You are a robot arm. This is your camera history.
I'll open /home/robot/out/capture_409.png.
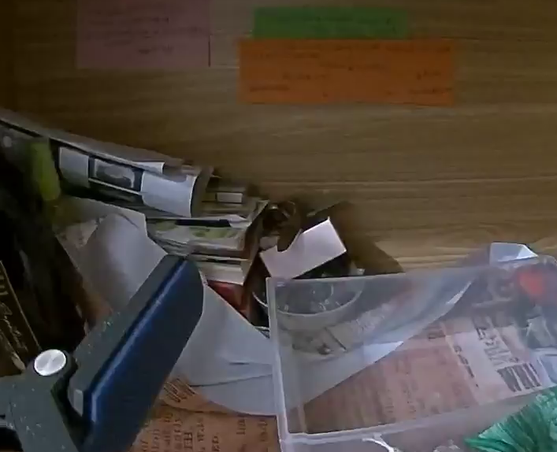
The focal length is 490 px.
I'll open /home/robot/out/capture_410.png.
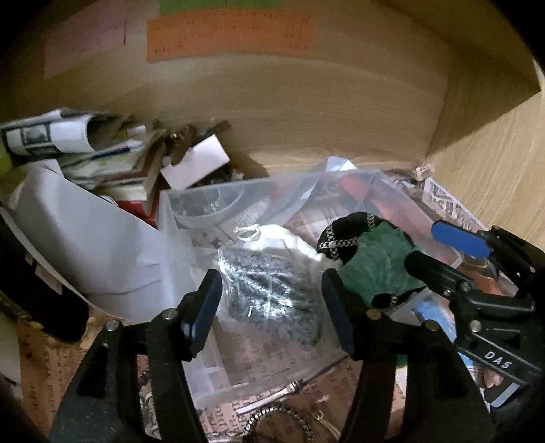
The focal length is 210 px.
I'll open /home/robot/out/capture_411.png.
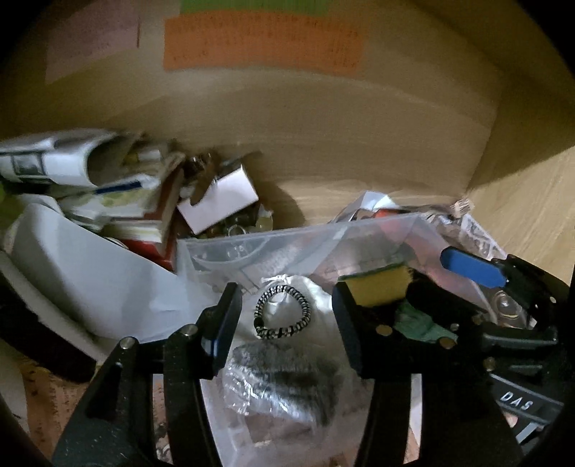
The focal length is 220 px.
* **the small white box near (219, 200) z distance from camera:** 192mm
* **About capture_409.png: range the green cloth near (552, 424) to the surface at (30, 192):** 356mm
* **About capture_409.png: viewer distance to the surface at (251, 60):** 434mm
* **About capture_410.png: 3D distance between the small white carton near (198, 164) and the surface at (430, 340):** 232mm
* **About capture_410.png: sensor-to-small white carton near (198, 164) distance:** 206mm
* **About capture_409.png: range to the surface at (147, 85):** 454mm
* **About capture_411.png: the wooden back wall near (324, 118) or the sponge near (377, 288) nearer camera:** The sponge
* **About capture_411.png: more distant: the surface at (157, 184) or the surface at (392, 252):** The surface at (392, 252)
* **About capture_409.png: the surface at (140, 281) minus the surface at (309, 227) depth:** -63mm
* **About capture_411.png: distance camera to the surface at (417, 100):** 216mm
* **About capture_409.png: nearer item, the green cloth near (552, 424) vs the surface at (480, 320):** The green cloth near (552, 424)
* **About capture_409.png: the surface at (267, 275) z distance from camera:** 449mm
